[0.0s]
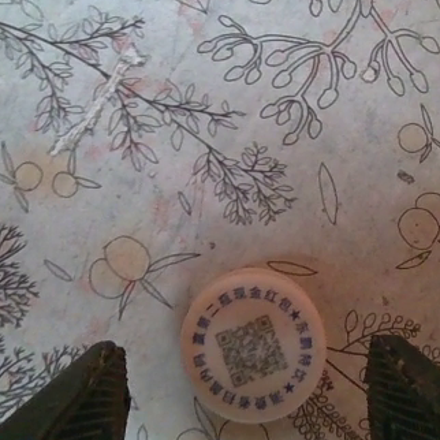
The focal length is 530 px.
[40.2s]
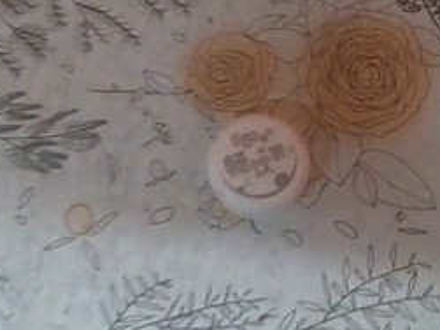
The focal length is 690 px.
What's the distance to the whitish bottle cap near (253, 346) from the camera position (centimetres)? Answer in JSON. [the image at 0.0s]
{"value_cm": 10.5}

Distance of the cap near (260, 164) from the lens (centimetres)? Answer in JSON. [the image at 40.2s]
{"value_cm": 19.5}

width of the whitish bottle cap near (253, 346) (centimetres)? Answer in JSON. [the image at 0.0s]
{"value_cm": 2.8}

